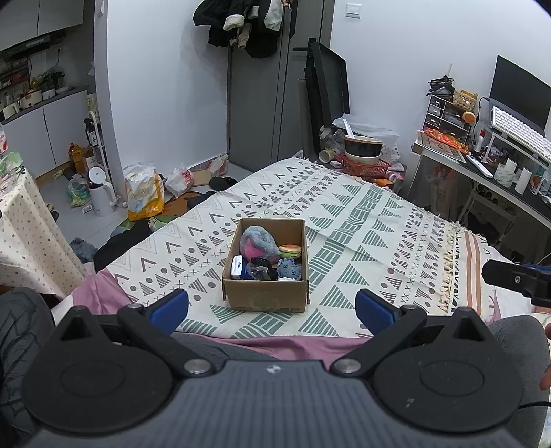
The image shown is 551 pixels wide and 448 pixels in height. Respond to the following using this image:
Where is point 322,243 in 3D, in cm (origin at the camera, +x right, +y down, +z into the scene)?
(13.1, 3.3, 66.4)

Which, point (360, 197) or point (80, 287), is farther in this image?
point (360, 197)

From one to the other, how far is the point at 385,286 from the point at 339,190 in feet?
1.406

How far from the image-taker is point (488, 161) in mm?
767

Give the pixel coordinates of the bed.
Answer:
(362, 234)

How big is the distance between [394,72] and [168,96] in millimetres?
1297

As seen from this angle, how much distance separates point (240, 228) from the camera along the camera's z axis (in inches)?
23.23

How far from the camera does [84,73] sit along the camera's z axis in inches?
63.42

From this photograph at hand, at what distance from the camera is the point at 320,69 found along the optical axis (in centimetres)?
92.5

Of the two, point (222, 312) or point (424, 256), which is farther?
point (424, 256)

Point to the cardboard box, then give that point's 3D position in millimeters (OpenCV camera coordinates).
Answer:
(265,272), at (-15, 87, 520)

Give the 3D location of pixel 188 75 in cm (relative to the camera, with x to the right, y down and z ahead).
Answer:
(-54.2, -99.5, 136.8)

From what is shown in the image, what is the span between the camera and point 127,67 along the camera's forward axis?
3.349 ft

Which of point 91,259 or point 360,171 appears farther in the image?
point 91,259

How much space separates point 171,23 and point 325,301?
162.0 cm

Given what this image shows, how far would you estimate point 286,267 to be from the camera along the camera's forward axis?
1.846ft

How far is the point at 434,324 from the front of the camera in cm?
7.8

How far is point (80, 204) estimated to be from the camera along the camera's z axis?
1423 millimetres

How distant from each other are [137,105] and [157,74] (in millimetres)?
222
